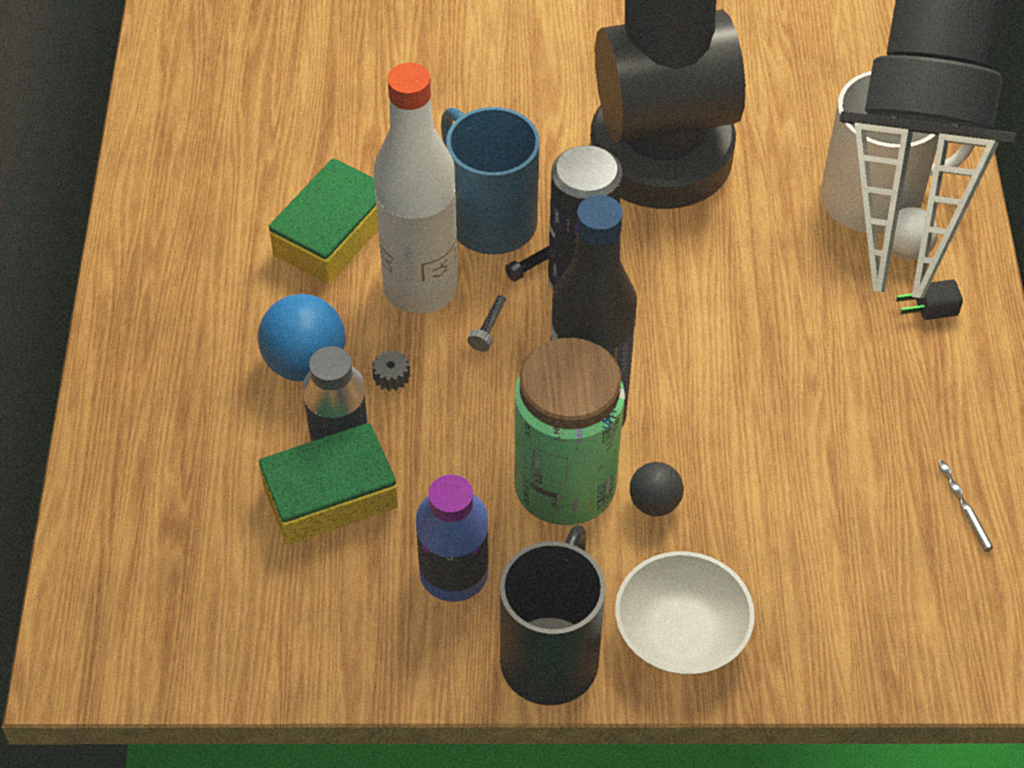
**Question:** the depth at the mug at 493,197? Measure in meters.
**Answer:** 1.48 m

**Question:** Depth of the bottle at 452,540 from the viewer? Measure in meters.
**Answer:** 1.28 m

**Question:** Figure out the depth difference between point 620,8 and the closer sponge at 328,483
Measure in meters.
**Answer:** 0.34 m

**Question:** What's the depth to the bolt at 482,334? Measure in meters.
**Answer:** 1.46 m

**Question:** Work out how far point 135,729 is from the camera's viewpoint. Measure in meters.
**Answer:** 1.29 m

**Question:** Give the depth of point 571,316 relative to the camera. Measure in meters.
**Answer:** 1.31 m

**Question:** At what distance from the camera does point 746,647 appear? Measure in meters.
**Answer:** 1.33 m

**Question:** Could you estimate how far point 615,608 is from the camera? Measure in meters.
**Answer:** 1.34 m

